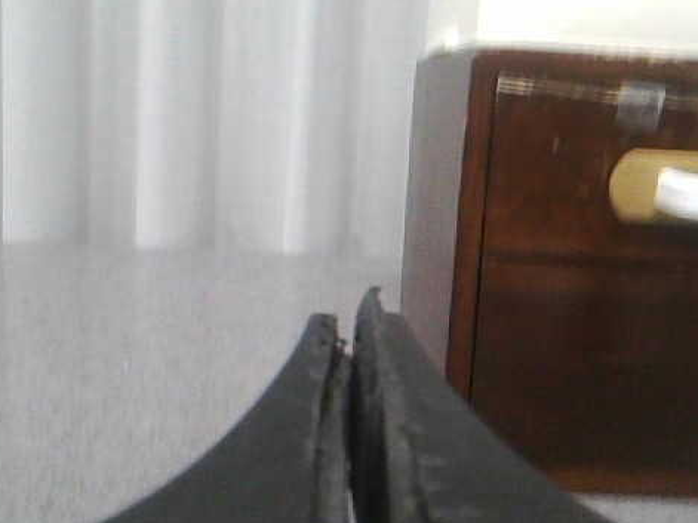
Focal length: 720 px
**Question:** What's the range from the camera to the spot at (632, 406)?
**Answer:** 36.0 centimeters

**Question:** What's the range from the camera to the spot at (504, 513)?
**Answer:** 6.2 centimeters

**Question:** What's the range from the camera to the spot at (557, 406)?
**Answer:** 36.1 centimeters

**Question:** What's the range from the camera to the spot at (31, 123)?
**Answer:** 75.3 centimeters

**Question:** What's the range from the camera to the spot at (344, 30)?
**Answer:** 73.2 centimeters

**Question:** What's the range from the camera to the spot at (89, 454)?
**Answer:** 38.4 centimeters

